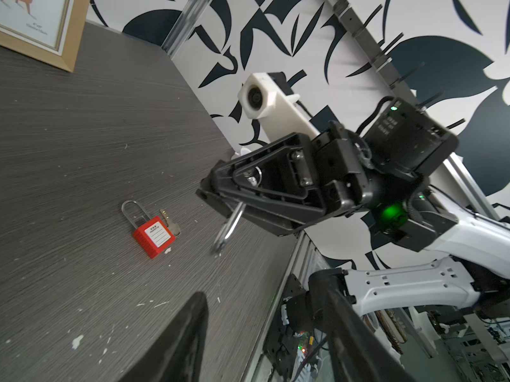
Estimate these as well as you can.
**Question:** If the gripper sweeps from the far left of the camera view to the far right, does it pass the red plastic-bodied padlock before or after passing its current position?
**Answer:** before

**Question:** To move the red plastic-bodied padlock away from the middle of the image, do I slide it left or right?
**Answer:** left

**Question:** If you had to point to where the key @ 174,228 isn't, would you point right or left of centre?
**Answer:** right

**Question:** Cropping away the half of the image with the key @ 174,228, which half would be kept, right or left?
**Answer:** right

